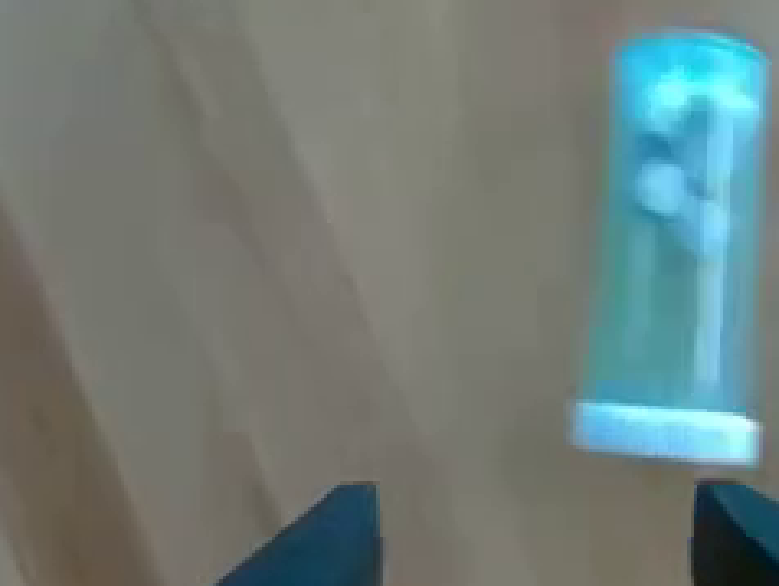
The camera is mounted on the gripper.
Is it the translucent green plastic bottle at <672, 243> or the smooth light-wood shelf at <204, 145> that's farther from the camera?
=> My answer is the smooth light-wood shelf.
